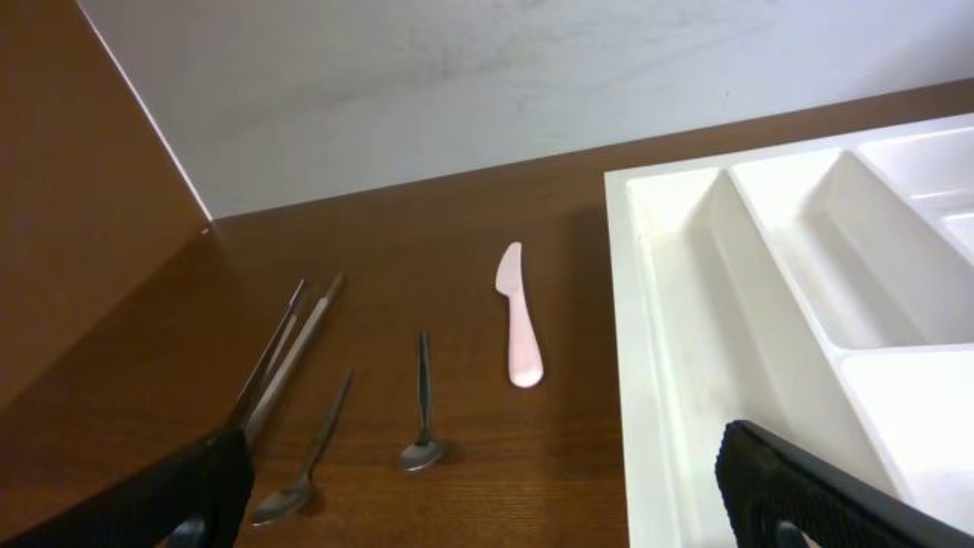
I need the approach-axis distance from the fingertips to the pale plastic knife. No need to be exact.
19 centimeters
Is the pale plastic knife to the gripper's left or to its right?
right
